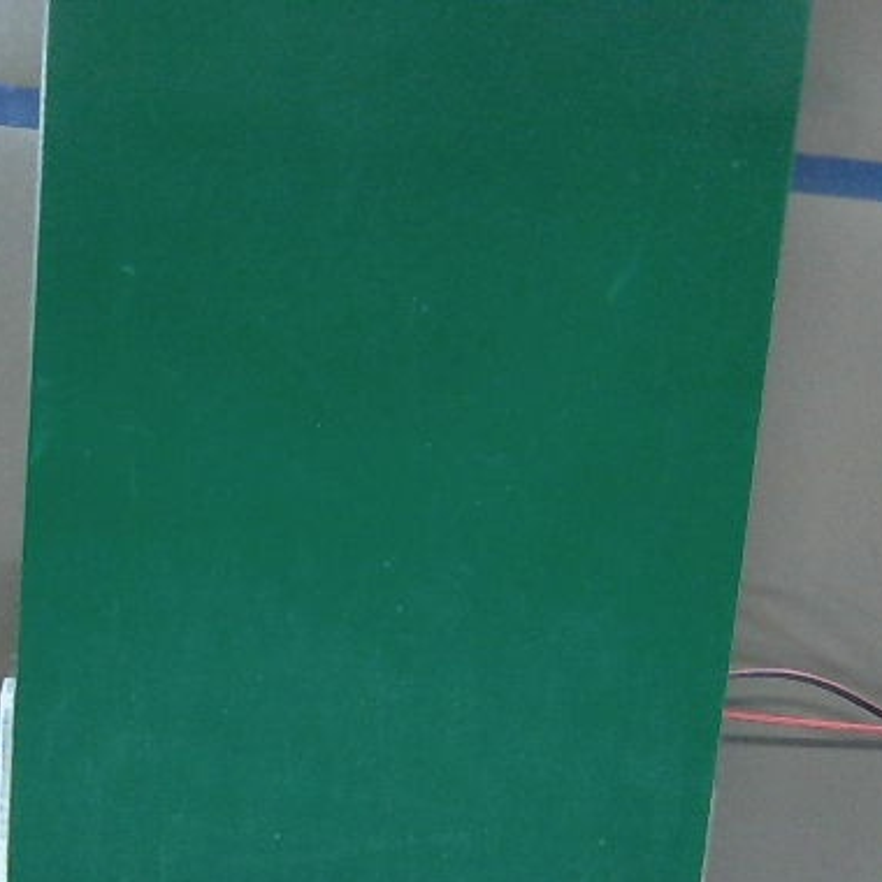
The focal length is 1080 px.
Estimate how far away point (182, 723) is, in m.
0.23
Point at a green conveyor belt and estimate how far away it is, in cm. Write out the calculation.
Position in the image: (405, 300)
Opposite edges: (27, 538), (737, 571)
Size in pixels = sqrt((737 - 27)^2 + (571 - 538)^2) = 711 px
True size: about 14.5 cm
Depth = focal length * true size / size in pixels = 1080 * 14.5 / 711 = 22.0 cm
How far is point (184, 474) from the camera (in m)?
0.22
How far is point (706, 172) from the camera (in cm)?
21.3
